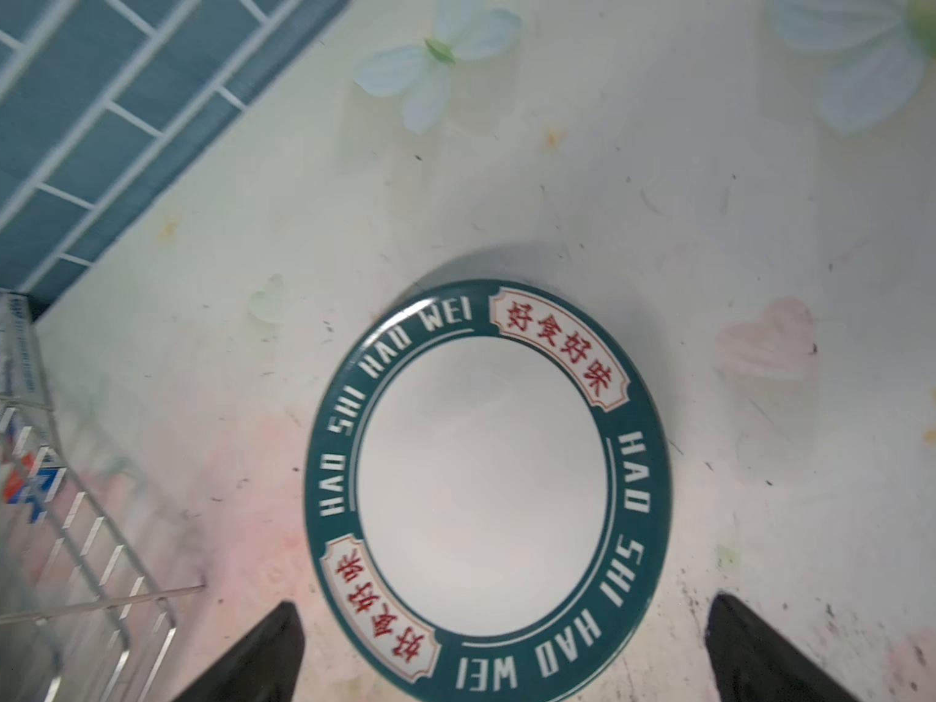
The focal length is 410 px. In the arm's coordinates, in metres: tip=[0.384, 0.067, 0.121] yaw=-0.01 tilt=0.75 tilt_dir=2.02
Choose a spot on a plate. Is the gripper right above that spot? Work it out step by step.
Plate: at (488, 495)
Spot straight below the gripper: (578, 547)
Offset right in the image ≈ -0.046 m
Offset up in the image ≈ 0.020 m
Image right, in the arm's axes = (cos(yaw), sin(yaw)) = (cos(-0.01), sin(-0.01)) = (1.000, -0.010)
Image up, in the arm's axes = (-sin(yaw), cos(yaw)) = (0.010, 1.000)
Move = offset right · image right + offset up · image up = -0.046 · (1.000, -0.010) + 0.020 · (0.010, 1.000) = (-0.046, 0.020) m
Goal = tip + move = (0.384, 0.067) + (-0.046, 0.020) = (0.338, 0.087) m
Distance to move = √((-0.046)² + 0.020²) = 0.050 m
Lined up (within 0.02 m)? 0.050 ≥ 0.02, so no
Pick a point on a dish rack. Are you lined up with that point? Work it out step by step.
Dish rack: at (93, 594)
Spot straight below the gripper: (578, 547)
Offset right in the image ≈ -0.362 m
Offset up in the image ≈ -0.052 m
Image right, in the arm's axes = (cos(yaw), sin(yaw)) = (cos(-0.01), sin(-0.01)) = (1.000, -0.010)
Image up, in the arm's axes = (-sin(yaw), cos(yaw)) = (0.010, 1.000)
Move = offset right · image right + offset up · image up = -0.362 · (1.000, -0.010) + (-0.052) · (0.010, 1.000) = (-0.363, -0.048) m
Goal = tip + move = (0.384, 0.067) + (-0.363, -0.048) = (0.021, 0.019) m
Distance to move = √((-0.363)² + (-0.048)²) = 0.366 m
Lined up (within 0.02 m)? 0.366 ≥ 0.02, so no
